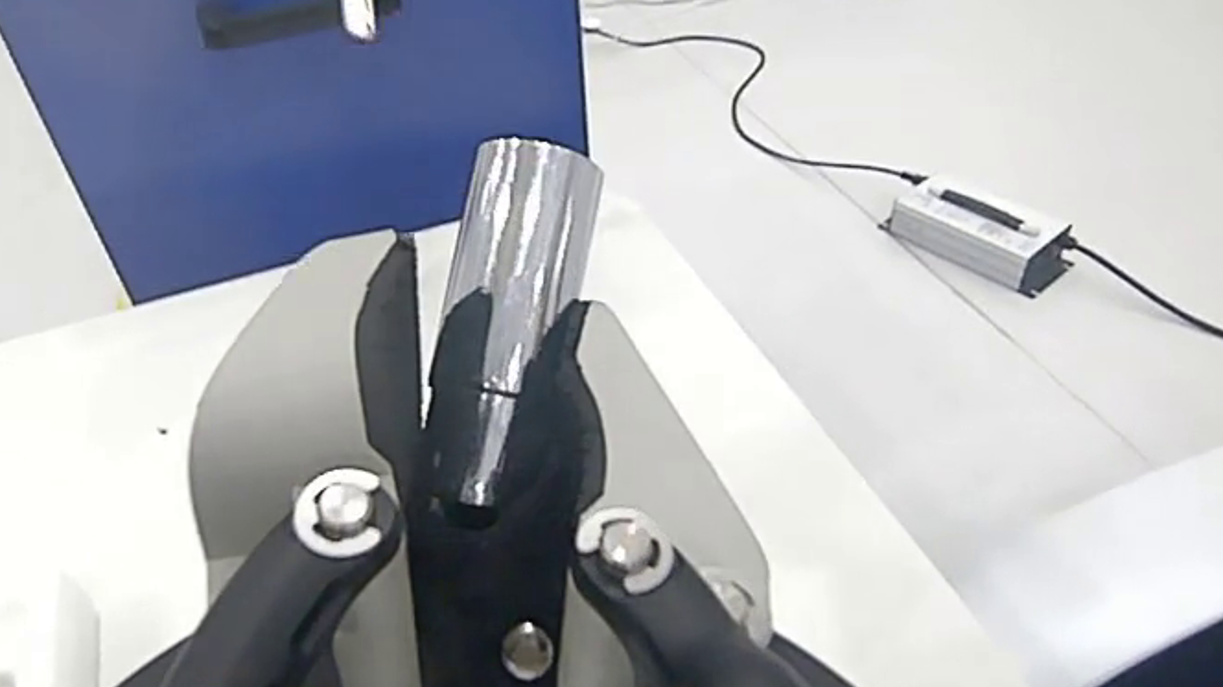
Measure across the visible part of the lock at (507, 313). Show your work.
Real size ≈ 5.2 cm
Opposite edges: (464, 501), (547, 142)
Size in the image = √((547 − 464)² + (501 − 142)²) = 368 px
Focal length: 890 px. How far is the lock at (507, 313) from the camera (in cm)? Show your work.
Distance from the camera = focal length × real size ÷ size in the image = 890 × 5.2 ÷ 368 = 12.6 cm
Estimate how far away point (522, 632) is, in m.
0.106
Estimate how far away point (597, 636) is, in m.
0.087
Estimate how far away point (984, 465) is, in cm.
118.8
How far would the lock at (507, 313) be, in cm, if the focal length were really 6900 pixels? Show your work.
Distance from the camera = focal length × real size ÷ size in the image = 6900 × 5.2 ÷ 368 = 97.5 cm
